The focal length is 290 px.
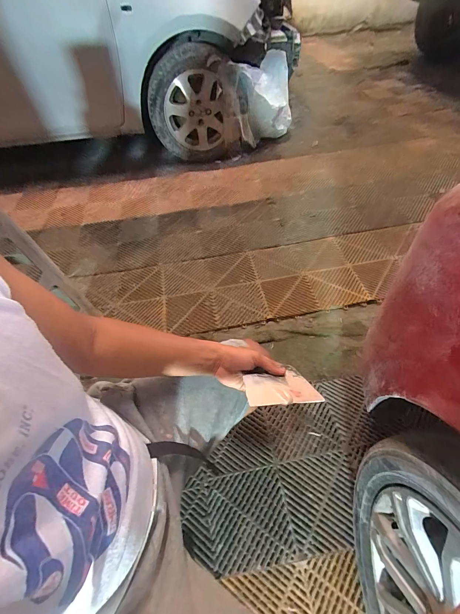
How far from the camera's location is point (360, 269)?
48.51 inches

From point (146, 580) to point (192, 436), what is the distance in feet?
0.68

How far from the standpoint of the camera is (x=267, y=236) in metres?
1.41

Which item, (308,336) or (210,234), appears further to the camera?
(210,234)

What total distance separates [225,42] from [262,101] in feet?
1.08

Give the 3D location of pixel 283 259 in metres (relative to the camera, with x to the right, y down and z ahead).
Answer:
(0.236, -0.211, 1.297)

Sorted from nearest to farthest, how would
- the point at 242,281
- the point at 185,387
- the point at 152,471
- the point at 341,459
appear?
the point at 152,471 < the point at 185,387 < the point at 341,459 < the point at 242,281

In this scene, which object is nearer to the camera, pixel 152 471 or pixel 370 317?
pixel 152 471

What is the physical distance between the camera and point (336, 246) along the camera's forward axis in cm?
134.1

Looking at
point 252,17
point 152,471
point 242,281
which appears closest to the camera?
point 152,471

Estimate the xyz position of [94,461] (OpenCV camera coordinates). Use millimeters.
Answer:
(-159, 181, 343)

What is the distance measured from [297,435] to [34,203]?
1814 millimetres

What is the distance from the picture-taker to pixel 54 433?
284mm

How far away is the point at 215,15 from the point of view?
135.3 cm

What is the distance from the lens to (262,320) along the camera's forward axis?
1094 mm

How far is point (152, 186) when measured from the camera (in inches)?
65.91

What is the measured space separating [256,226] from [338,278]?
19.44 inches

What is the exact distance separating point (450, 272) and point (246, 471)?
0.67m

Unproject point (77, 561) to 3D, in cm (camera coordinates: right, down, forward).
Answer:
(-14.1, 23.6, 27.1)

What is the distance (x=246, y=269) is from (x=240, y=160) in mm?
923

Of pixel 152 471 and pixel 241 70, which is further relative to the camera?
pixel 241 70

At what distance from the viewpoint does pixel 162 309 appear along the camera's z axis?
115.8 centimetres

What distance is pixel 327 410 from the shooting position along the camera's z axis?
0.86 m
